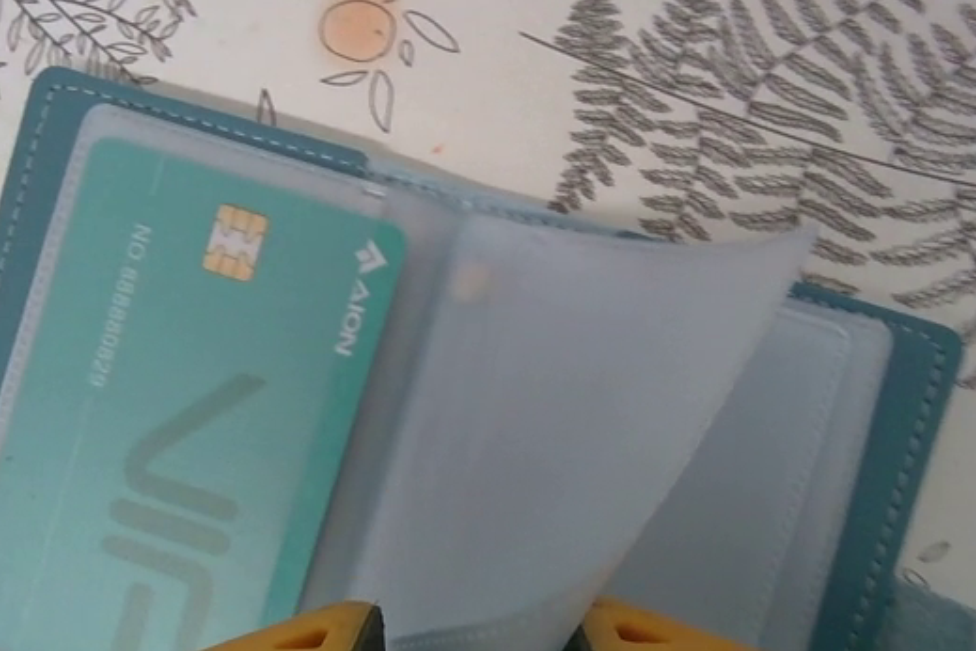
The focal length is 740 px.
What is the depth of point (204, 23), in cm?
12.9
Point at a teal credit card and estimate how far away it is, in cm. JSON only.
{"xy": [204, 320], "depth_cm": 12.2}
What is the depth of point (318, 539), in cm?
12.1
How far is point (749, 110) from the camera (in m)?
0.12
